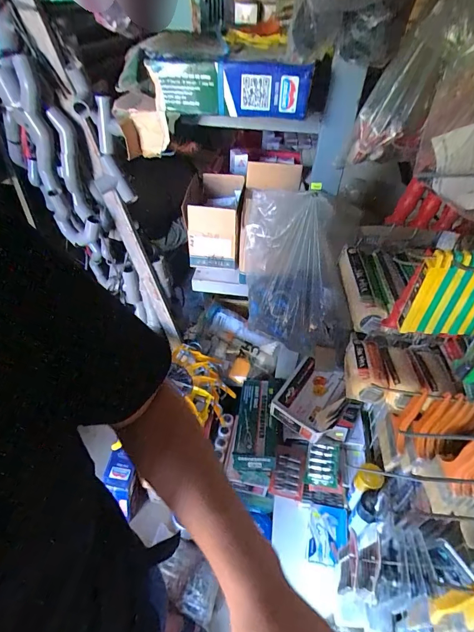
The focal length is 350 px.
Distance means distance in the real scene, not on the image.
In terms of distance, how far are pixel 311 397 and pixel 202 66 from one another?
0.834m

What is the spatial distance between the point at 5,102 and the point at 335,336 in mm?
840

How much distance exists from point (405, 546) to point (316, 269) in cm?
54.7

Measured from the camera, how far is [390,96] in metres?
0.565

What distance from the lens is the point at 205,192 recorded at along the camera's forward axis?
45.54 inches

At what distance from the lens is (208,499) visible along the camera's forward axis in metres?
0.339

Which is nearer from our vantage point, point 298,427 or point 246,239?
point 246,239

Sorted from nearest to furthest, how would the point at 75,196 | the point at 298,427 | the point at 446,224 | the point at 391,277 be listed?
1. the point at 446,224
2. the point at 391,277
3. the point at 75,196
4. the point at 298,427

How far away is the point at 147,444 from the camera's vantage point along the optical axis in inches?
15.71

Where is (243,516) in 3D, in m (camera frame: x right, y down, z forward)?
(0.007, 0.188, 0.332)

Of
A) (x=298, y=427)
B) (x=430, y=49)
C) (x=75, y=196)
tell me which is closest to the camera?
(x=430, y=49)

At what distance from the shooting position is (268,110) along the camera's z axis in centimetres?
61.2

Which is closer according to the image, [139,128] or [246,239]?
[139,128]

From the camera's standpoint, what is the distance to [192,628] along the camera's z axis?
1111 millimetres

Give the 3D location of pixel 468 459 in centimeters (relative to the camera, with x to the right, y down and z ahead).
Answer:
(30.0, 18.5, 45.9)

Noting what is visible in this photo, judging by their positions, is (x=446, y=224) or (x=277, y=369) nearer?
(x=446, y=224)

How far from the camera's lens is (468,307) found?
499 millimetres

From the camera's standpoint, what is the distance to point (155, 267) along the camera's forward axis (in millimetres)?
1005

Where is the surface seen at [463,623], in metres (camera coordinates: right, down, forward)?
(0.238, 0.323, 0.373)

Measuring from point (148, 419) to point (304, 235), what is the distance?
553mm

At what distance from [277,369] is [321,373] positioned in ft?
0.606

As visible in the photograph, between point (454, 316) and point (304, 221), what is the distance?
383 millimetres

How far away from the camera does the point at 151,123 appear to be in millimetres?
650
